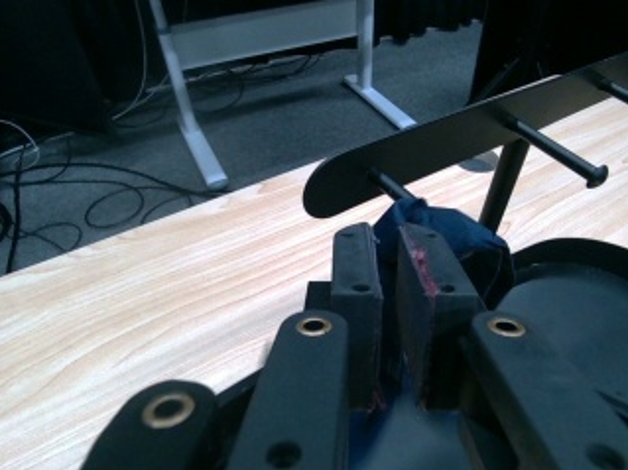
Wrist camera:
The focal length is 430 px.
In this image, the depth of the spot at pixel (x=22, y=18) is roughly 126.9 centimetres.
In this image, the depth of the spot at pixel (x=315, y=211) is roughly 13.3 centimetres.
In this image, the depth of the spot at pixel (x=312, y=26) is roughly 158.2 centimetres.
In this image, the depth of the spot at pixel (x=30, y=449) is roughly 26.9 centimetres.
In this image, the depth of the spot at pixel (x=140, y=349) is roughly 31.2 centimetres.
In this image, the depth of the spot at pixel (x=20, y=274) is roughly 36.6 centimetres.
